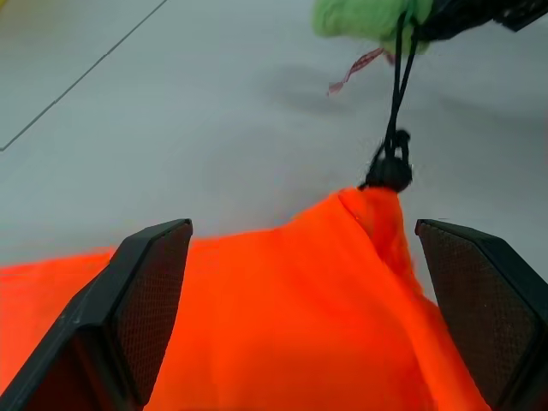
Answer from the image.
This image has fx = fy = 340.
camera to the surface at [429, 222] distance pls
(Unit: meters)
0.10 m

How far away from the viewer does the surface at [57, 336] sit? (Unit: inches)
2 in

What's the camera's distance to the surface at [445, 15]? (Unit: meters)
0.16 m

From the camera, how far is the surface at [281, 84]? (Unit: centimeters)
25 cm

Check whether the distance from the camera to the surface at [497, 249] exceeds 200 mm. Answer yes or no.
no

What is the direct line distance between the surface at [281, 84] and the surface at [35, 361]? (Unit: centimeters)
23 cm

